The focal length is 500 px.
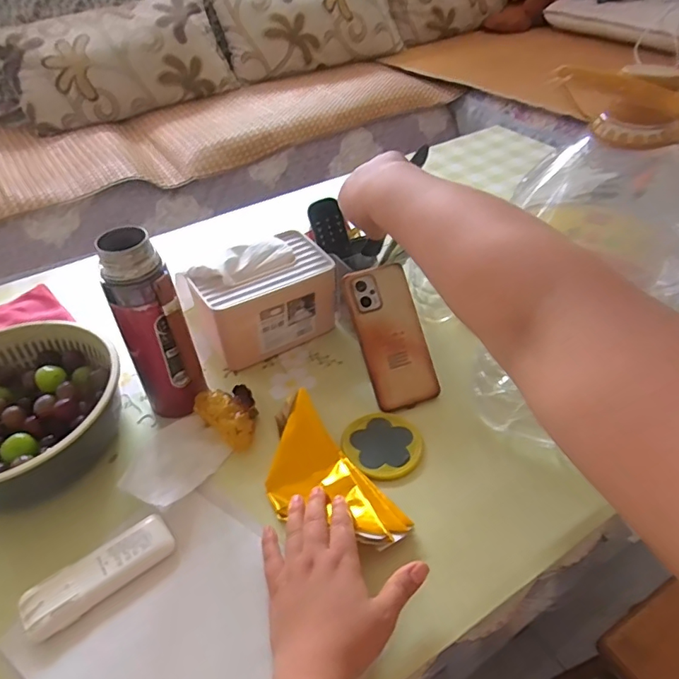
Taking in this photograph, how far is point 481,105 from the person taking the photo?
1.584m

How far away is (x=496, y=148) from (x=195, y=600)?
1.073 meters

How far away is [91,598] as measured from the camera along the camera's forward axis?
413 millimetres

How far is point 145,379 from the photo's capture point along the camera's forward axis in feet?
1.805

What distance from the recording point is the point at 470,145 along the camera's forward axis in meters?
1.149

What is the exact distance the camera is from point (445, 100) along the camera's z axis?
1.620m

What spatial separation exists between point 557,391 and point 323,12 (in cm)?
186.2

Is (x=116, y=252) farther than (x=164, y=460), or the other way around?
(x=164, y=460)

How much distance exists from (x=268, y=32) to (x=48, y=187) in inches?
38.14

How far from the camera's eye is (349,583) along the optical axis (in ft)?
1.257

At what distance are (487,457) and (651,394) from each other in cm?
31.2

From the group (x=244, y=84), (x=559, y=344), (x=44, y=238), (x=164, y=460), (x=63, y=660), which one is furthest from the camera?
(x=244, y=84)

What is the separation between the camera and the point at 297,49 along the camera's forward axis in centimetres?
177.9

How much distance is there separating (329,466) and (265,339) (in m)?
0.191

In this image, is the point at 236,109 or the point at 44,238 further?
the point at 236,109

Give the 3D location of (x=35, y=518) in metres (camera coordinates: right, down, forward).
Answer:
(-0.314, 0.185, 0.512)

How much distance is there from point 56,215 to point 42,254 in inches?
3.86

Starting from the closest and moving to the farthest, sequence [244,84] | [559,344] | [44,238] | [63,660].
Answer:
[559,344]
[63,660]
[44,238]
[244,84]

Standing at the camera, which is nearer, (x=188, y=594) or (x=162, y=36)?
(x=188, y=594)

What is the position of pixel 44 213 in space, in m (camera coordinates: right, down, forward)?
(-0.674, -0.286, 1.151)

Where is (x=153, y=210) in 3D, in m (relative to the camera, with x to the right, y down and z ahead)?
(-0.464, -0.322, 1.262)

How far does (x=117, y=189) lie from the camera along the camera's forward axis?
3.989 ft

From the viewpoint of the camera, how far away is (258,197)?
1.409 m
